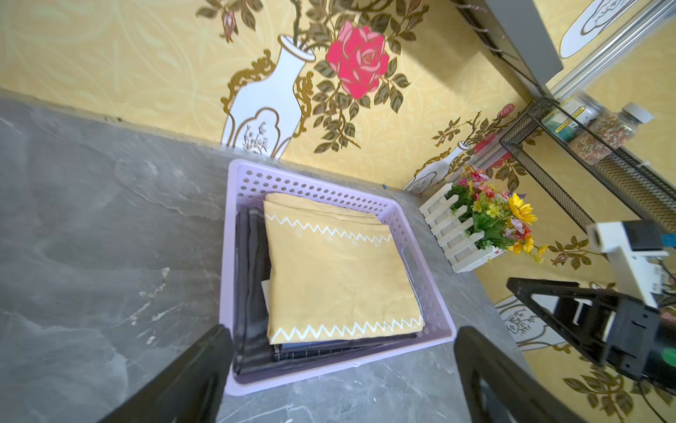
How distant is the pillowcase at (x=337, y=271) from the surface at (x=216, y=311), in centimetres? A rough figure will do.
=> About 16 centimetres.
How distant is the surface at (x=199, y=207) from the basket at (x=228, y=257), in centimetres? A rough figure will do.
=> About 15 centimetres.
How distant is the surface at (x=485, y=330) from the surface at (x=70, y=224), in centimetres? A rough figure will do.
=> About 75 centimetres.
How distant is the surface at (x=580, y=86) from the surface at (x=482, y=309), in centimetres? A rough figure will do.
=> About 57 centimetres.
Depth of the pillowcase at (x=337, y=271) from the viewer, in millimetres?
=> It's about 341 millimetres away.
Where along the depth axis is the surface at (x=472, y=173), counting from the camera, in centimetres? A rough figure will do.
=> About 63 centimetres.
